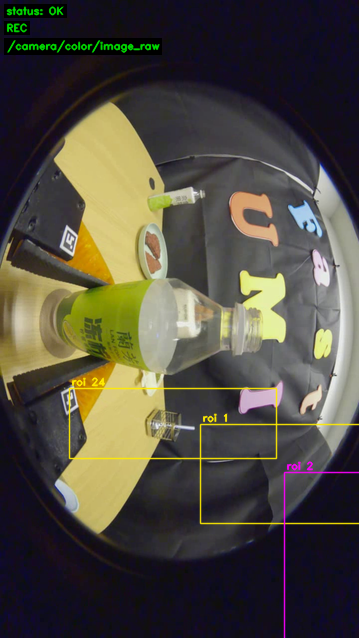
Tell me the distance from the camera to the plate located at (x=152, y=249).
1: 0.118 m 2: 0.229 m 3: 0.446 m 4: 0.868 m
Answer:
3
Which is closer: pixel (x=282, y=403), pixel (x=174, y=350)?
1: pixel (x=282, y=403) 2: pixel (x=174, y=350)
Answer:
2
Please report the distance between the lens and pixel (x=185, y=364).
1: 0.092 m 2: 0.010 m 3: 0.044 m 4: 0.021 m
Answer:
1
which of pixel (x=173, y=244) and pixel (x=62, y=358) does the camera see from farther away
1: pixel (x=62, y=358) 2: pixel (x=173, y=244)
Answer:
2
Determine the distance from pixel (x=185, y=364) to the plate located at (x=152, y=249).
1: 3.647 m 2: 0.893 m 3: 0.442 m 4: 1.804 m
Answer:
3
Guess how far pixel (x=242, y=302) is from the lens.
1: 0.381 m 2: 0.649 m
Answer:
2
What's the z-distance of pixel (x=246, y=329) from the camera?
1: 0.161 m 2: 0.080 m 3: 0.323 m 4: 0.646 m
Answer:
2
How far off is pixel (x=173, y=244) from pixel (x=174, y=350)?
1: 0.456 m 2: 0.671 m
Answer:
2
